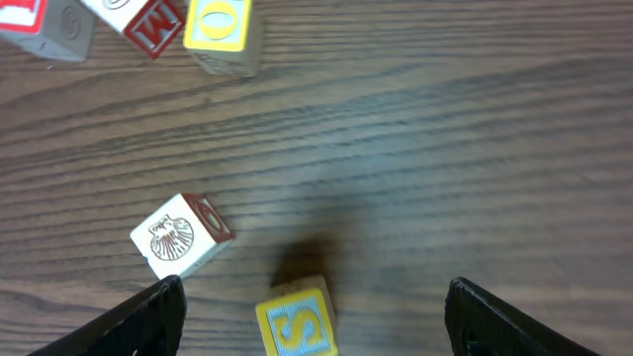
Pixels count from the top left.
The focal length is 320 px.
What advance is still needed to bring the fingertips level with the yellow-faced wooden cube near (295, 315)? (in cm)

2.6cm or so.

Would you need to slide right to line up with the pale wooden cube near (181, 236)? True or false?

False

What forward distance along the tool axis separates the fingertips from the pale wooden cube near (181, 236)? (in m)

0.046m in the pointing direction.

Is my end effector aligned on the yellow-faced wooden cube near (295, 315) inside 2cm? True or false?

False

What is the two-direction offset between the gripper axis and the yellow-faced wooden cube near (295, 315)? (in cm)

Move 0.8cm to the left and 3.8cm down.

